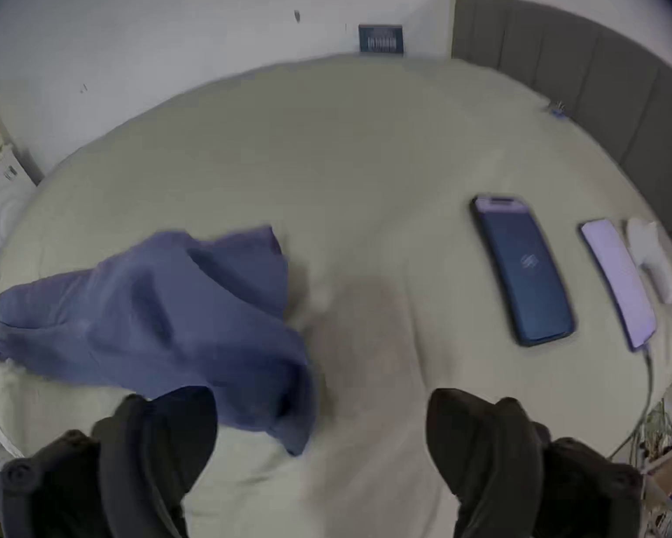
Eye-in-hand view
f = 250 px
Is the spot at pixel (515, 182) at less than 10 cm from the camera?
No.
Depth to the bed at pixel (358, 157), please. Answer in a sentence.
I'd estimate 27.9 cm.
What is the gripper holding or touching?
It doesn't seem to be holding anything, though its left side is right by the blue cloth.
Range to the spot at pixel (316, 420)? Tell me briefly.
Somewhere near 14.4 cm.
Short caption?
Blue cloth and phones on a pale surface
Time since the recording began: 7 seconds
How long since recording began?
It has been 7 seconds since the recording began.
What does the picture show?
A crumpled blue cloth lies on a pale fabric surface with a dark phone and a lilac phone-like device to the right, and black gripper parts at the bottom.
